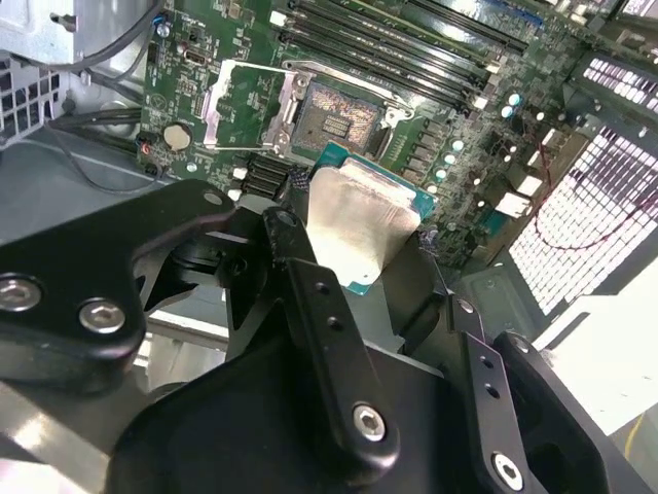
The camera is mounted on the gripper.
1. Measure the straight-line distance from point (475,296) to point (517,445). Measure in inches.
Just about 10.1 in.
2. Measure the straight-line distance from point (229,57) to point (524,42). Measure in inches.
Just about 7.9 in.
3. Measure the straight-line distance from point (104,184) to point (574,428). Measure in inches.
Just about 12.8 in.
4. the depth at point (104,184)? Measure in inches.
I'd say 12.1 in.
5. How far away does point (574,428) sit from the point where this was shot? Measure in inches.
Maybe 3.4 in.
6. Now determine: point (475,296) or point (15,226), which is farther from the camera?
Farther: point (475,296)
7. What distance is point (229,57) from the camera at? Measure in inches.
Roughly 11.2 in from the viewpoint.
